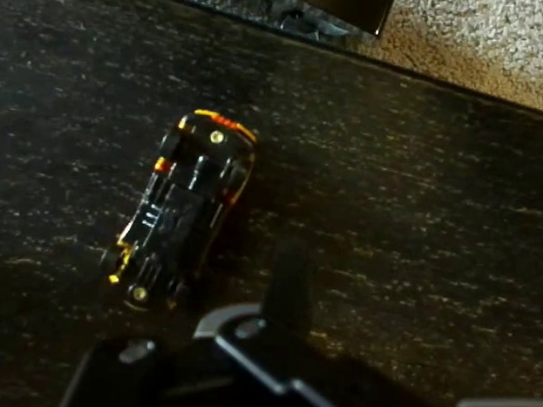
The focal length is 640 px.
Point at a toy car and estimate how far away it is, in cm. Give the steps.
Pixel: (154, 257)
Edge pixels: (130, 306), (226, 118)
Size in pixels = √((226 − 130)² + (306 − 118)²) = 211 px
True size ≈ 7.6 cm
Distance = focal length × true size ÷ size in pixels = 640 × 7.6 ÷ 211 = 23.1 cm
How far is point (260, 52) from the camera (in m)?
0.247
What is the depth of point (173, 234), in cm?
22.3
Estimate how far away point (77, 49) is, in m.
0.235
